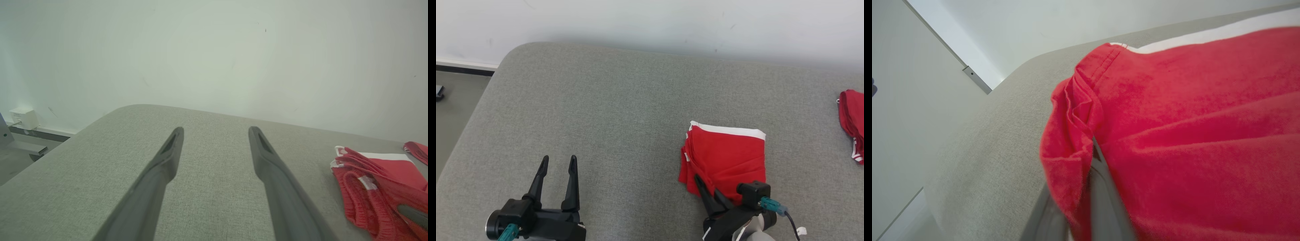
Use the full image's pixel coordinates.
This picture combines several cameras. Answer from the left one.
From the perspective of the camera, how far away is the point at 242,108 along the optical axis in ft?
2.056

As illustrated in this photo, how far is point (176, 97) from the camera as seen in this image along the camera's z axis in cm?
62.1

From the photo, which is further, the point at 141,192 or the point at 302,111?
the point at 302,111

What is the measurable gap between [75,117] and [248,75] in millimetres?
758

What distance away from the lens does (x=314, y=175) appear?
27.5cm

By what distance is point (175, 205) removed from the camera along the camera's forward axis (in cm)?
20.8

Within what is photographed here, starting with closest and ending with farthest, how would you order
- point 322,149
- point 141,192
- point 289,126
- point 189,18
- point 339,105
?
1. point 141,192
2. point 322,149
3. point 289,126
4. point 189,18
5. point 339,105

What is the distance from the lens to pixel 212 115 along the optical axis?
17.51 inches

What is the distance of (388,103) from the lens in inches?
22.58

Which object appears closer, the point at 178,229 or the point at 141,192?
the point at 141,192

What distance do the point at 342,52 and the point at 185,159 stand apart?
24.10 inches

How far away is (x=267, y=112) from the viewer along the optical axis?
0.625 meters

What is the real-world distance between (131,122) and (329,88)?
652mm

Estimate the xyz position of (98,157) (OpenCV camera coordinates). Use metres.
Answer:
(-0.197, 0.050, 0.270)

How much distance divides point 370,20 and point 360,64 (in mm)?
133

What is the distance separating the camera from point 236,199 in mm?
223

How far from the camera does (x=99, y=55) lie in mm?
569

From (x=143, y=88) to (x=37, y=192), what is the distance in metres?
0.475

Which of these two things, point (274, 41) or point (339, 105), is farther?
point (339, 105)

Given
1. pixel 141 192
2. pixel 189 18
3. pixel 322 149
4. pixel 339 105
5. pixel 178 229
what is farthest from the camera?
pixel 339 105

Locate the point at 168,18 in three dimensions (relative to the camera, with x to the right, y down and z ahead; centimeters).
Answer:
(-14.7, -35.2, 51.0)

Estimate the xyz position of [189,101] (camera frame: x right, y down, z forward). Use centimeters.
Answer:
(-9.6, -10.1, 62.6)

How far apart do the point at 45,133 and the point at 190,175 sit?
0.883m
